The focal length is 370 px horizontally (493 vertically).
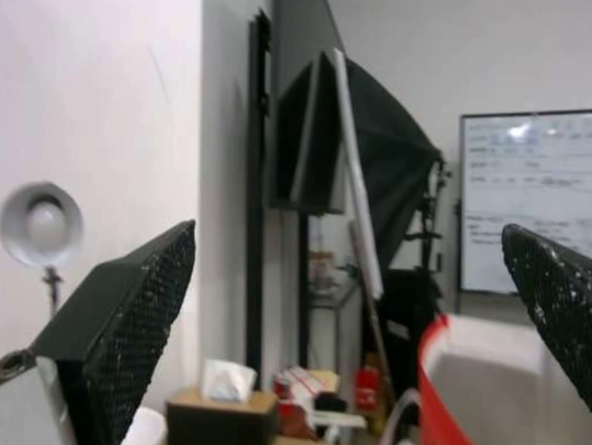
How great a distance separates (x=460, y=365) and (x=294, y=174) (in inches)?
26.05

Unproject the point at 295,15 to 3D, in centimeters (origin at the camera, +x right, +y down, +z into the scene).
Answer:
(-0.1, -40.1, 93.4)

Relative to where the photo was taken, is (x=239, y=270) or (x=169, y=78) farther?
(x=239, y=270)

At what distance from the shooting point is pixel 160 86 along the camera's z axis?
0.940 metres

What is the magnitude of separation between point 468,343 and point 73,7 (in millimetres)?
1143

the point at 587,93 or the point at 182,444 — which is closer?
the point at 182,444

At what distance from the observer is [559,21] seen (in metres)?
2.271

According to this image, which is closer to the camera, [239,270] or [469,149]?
[239,270]

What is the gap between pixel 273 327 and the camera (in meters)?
1.265

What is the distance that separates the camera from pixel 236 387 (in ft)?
2.708

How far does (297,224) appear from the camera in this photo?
1.471 m

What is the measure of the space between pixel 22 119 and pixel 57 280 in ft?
1.375

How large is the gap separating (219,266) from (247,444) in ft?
1.209

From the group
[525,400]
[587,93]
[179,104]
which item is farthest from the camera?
[587,93]

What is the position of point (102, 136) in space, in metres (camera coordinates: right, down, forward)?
(-0.510, -0.171, 0.984)

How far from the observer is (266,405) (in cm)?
80.0

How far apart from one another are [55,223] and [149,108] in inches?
13.19

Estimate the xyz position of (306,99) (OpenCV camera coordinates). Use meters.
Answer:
(0.031, -0.262, 1.032)

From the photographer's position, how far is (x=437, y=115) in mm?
2535

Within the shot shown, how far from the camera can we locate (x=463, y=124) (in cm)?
232.6

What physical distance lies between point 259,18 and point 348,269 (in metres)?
1.871

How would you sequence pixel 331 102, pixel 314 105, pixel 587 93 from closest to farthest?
pixel 314 105, pixel 331 102, pixel 587 93

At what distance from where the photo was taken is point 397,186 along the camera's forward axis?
134.3 cm
